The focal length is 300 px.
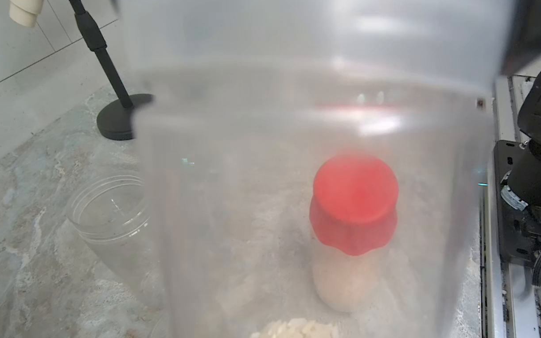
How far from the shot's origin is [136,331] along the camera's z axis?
284mm

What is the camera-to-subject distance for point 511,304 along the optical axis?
253 mm

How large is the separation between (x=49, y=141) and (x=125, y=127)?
0.118m

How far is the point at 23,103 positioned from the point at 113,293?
432 mm

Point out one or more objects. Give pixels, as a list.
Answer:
- empty open jar [108,208]

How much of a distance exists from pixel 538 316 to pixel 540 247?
0.239 ft

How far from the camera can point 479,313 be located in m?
0.251

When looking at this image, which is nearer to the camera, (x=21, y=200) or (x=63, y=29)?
(x=21, y=200)

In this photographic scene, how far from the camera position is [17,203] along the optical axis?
43.7 cm

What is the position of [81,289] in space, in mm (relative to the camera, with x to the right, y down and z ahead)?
(-197, 122, 327)

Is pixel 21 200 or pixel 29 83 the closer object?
pixel 21 200

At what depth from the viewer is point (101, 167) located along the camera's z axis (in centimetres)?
47.4

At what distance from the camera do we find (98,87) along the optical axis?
2.280 ft

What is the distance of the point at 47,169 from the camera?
19.11 inches

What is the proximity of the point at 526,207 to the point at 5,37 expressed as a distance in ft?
2.591

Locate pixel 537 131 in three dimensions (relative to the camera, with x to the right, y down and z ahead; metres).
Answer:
(0.268, -0.036, 0.274)

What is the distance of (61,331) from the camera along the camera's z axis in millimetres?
296
